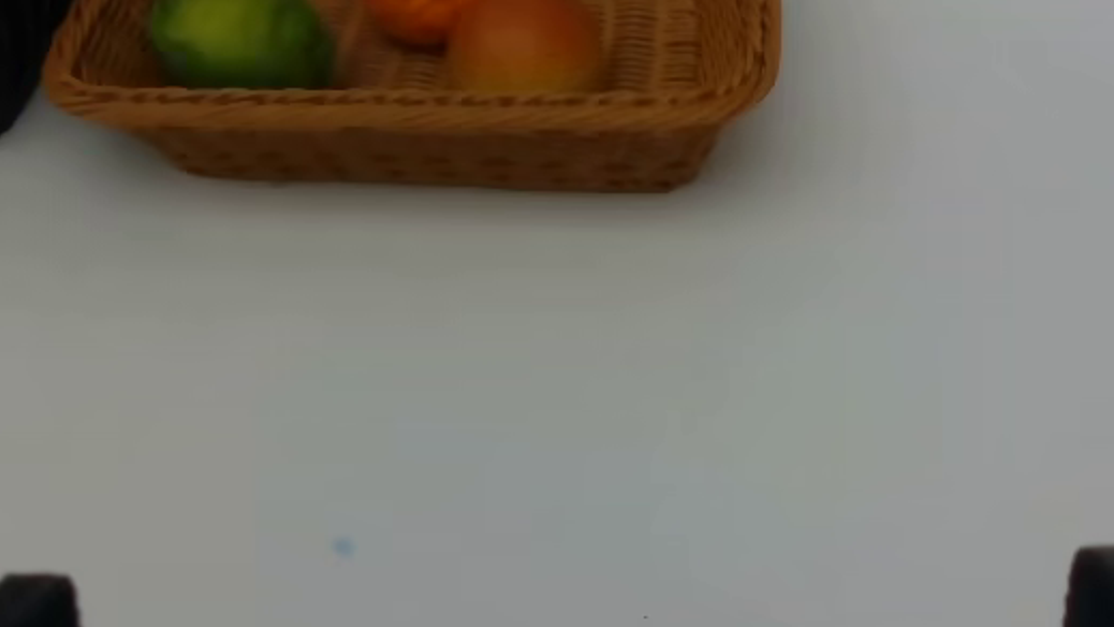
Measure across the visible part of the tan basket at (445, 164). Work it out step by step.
Actual span: about 30.1 cm
Edges: (67, 18), (780, 18)
Span in pixels = 780 - 67 = 713 px
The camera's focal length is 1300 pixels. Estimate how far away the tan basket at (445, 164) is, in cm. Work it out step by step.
Depth = focal length * actual span / span in pixels = 1300 * 30.1 / 713 = 54.9 cm
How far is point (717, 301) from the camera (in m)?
0.520
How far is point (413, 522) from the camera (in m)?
0.454
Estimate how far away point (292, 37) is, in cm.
56.4
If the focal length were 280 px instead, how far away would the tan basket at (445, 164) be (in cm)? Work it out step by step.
Depth = focal length * actual span / span in pixels = 280 * 30.1 / 713 = 11.8 cm
